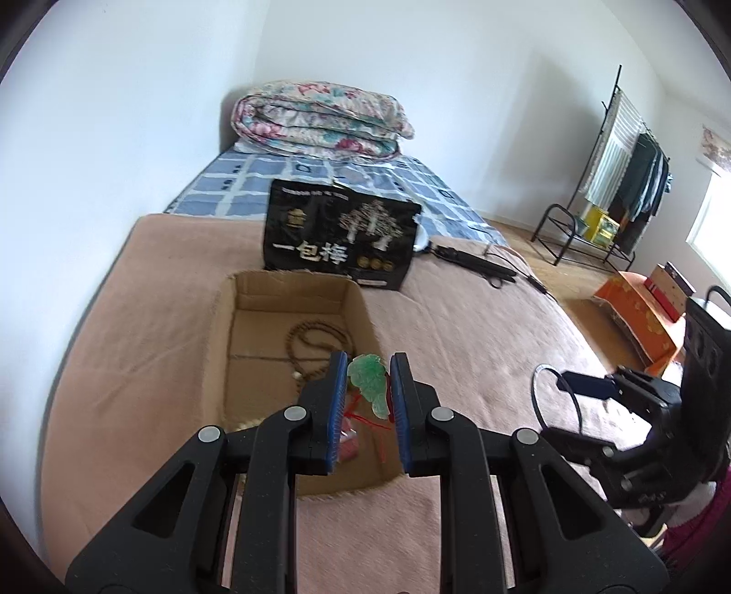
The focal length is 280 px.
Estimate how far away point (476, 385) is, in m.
0.355
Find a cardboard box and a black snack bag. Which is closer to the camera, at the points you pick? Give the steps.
Cardboard box: at (250, 382), depth ≈ 28.1 cm
Black snack bag: at (333, 230), depth ≈ 41.4 cm
Comparison: 28.1 < 41.4
Closer: cardboard box
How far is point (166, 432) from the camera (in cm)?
20.5
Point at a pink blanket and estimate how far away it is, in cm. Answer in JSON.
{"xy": [478, 372], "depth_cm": 37.7}
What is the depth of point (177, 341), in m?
0.290
